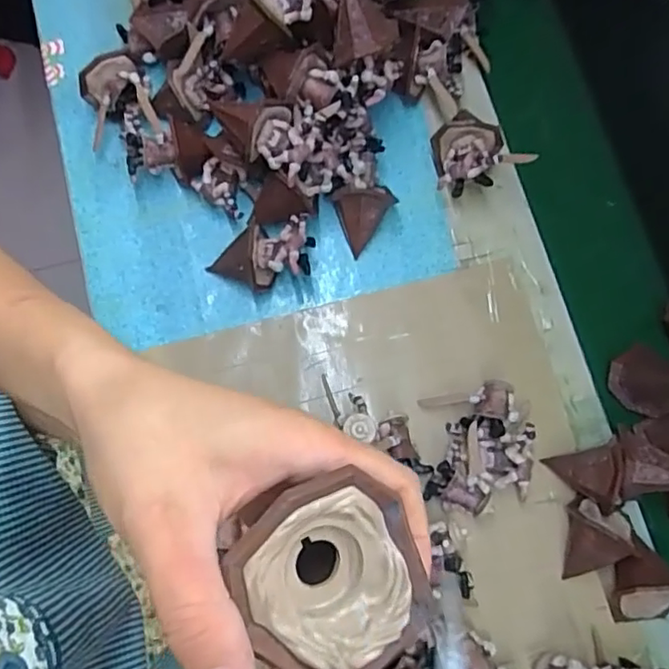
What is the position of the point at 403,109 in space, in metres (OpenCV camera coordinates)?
(0.073, -0.237, 0.639)

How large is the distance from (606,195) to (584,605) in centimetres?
40.3

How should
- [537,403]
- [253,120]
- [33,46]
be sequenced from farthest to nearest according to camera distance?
1. [33,46]
2. [537,403]
3. [253,120]

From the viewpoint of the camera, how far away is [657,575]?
1.621 feet

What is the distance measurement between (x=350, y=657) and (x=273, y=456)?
64mm

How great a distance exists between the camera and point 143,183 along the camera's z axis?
62.3cm

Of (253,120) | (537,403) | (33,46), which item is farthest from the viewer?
(33,46)

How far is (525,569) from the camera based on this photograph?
0.53 meters

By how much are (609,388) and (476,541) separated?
0.19 meters

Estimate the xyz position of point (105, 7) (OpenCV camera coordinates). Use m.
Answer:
(-0.247, -0.353, 0.656)

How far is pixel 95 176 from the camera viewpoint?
0.63 m

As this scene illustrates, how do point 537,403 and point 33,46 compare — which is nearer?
point 537,403

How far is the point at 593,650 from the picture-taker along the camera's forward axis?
0.51 m

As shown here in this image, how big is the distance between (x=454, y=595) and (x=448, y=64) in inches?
19.48

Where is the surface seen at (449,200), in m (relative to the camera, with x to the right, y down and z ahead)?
(0.115, -0.134, 0.607)

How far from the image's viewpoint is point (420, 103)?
63.5cm

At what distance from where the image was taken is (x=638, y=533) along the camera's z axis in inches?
21.51

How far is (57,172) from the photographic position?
1.60 m

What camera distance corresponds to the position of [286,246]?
0.54 meters

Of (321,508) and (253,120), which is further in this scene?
(253,120)

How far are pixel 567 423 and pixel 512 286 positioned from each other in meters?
0.14

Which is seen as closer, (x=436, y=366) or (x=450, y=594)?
(x=450, y=594)

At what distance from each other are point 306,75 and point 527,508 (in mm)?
433
